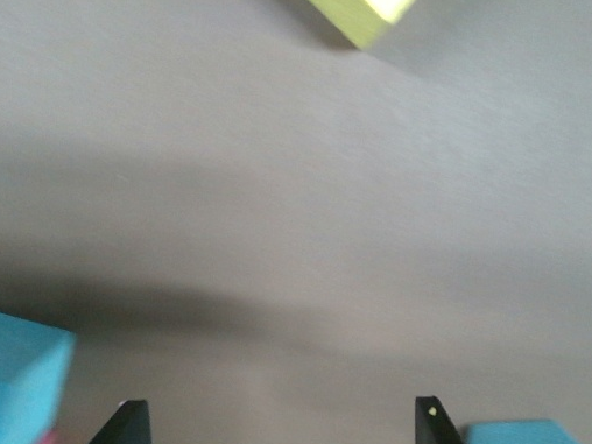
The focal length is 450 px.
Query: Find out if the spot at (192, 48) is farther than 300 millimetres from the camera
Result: No.
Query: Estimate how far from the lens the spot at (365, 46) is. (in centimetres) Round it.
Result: 23
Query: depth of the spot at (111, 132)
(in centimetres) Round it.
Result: 24
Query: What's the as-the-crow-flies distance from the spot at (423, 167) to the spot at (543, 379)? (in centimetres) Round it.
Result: 16
